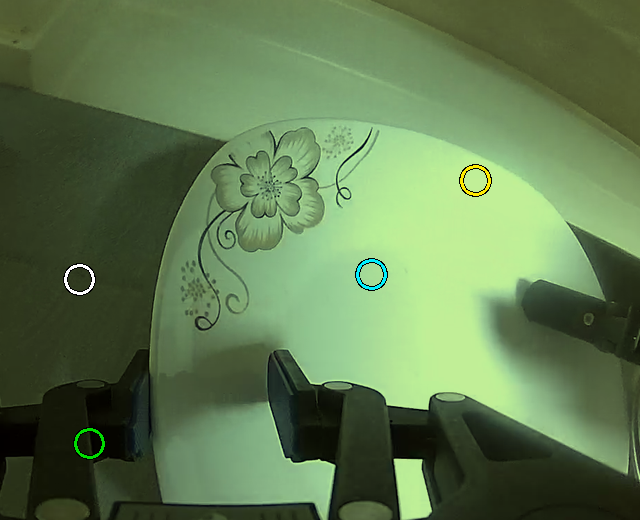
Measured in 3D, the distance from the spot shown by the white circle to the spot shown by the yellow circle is 18.7 centimetres.
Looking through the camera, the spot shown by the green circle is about 7.5 centimetres away.
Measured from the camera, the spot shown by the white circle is 22.2 centimetres away.
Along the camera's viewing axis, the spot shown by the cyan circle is 20.2 centimetres out.
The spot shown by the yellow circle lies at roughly 22.4 centimetres from the camera.
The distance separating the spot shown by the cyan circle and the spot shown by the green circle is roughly 14.2 centimetres.
